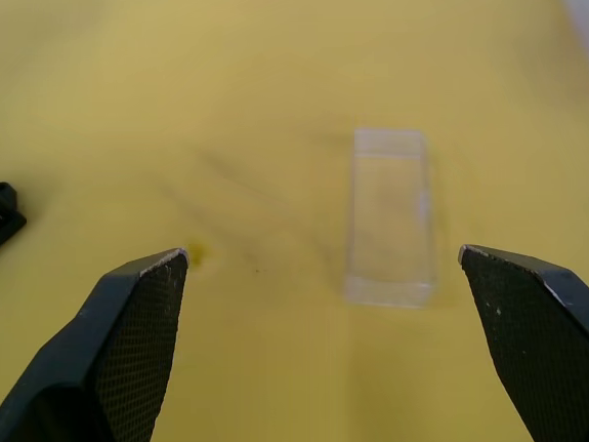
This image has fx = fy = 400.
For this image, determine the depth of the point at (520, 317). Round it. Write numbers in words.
Eight centimetres.

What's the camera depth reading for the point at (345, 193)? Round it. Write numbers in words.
Twenty centimetres.

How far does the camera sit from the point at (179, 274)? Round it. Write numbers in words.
Ten centimetres.

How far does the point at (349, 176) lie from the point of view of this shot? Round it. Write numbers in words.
Twenty-one centimetres.

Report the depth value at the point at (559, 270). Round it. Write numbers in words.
Seven centimetres.

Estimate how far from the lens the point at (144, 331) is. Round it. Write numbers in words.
Seven centimetres.

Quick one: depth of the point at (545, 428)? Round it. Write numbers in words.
Seven centimetres.

